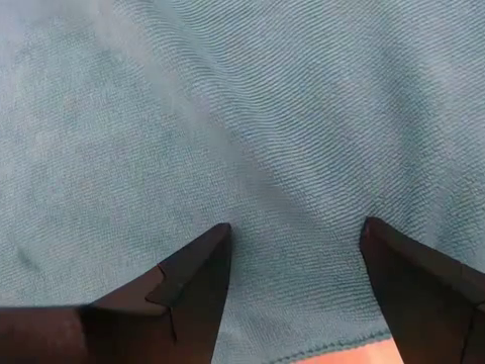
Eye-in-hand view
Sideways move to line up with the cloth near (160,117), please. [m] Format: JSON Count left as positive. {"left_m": 0.051}
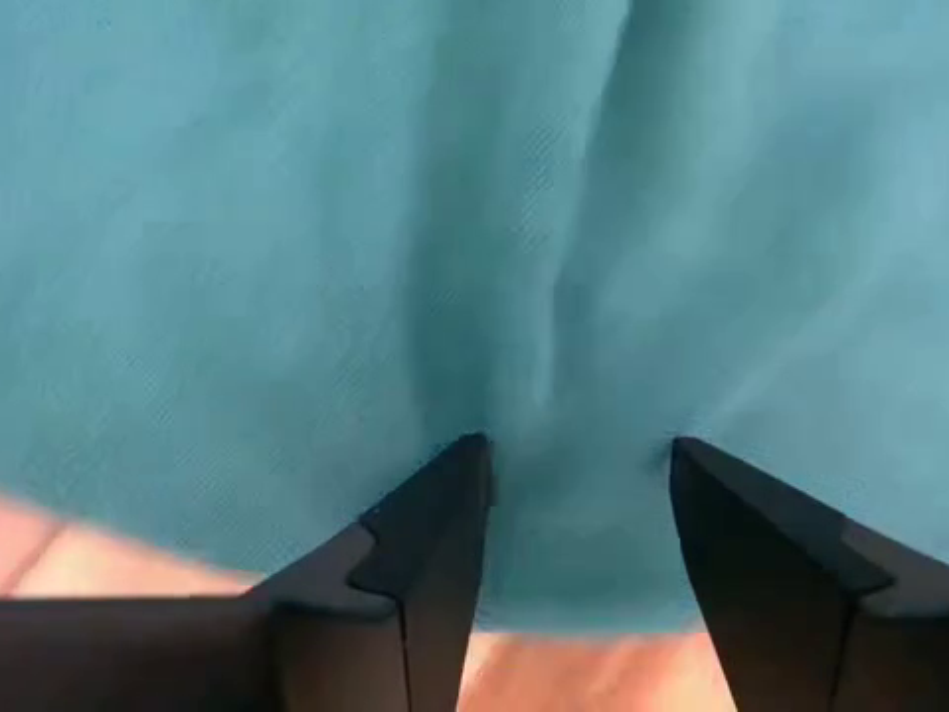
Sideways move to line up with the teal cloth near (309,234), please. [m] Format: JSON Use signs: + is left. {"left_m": 0.049}
